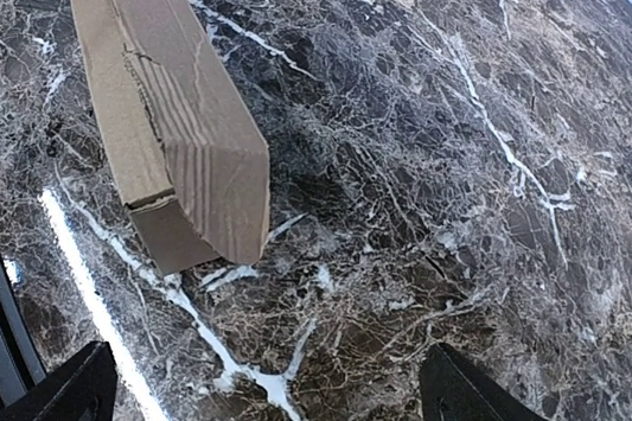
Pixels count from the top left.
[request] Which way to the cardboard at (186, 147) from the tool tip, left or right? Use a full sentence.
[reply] The side of the gripper that the cardboard at (186, 147) is on is the left.
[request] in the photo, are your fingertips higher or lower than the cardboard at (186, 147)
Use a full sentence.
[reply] The fingertips are lower in the photo.
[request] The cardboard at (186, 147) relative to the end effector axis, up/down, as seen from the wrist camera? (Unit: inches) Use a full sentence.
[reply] In end-effector coordinates, the vertical delta from the gripper's pointing axis to the cardboard at (186, 147) is 1.6 inches up.
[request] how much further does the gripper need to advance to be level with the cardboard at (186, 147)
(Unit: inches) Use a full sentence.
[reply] The forward offset of the cardboard at (186, 147) from the gripper's fingertips along the gripper's axis is 1.9 inches.
